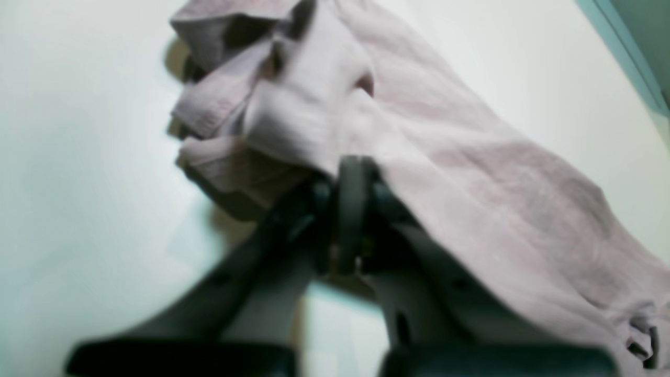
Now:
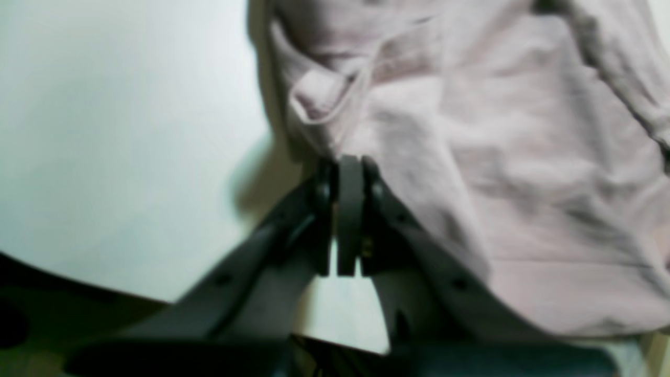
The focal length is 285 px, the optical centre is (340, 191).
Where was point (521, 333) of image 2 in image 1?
on the gripper
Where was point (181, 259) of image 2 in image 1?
out of view
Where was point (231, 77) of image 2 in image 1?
out of view
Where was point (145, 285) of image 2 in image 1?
out of view
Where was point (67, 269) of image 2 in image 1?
out of view
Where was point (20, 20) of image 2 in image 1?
out of view
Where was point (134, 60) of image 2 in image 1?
out of view
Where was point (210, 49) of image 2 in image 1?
out of view
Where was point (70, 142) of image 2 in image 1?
out of view
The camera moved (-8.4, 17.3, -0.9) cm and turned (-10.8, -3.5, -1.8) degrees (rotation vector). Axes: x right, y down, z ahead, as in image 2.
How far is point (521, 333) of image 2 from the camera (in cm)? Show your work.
Same point in image 1: it moves with the camera, so can't triangulate
Depth by eye ≈ 5.2 cm
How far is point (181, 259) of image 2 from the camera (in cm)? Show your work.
Same point in image 1: out of view, so can't triangulate
Depth by eye ≈ 11.9 cm
